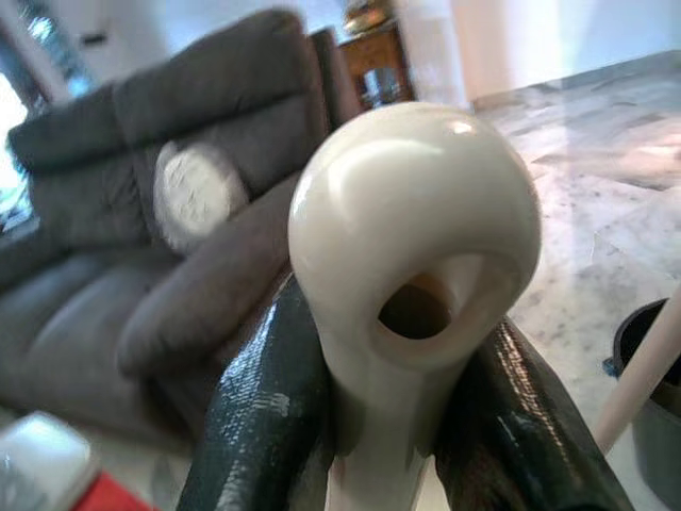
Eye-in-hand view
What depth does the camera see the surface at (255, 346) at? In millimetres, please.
65 mm
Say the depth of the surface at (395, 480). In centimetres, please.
8.2 cm
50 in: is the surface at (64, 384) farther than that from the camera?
No
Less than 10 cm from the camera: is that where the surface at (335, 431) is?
Yes
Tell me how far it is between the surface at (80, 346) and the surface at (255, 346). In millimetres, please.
1043 mm
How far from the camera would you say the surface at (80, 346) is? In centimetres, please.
92.7 cm
